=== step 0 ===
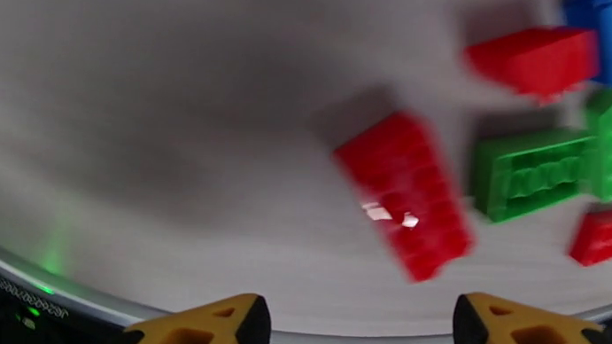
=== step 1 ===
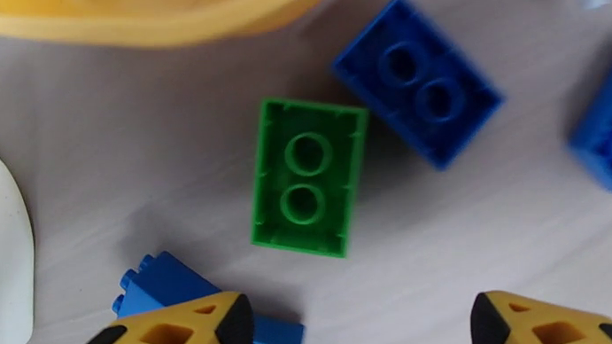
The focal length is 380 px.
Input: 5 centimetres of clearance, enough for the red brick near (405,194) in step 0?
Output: Yes
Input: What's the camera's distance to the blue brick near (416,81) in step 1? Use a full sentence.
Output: The camera sees the blue brick near (416,81) in step 1 at a depth of 11.4 centimetres.
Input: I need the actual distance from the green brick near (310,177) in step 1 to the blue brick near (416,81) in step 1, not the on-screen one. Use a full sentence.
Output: The distance of the green brick near (310,177) in step 1 from the blue brick near (416,81) in step 1 is about 4.4 centimetres.
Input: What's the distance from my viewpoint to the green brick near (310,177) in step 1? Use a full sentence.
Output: Judging by eye, the green brick near (310,177) in step 1 is 11.6 centimetres from the camera.
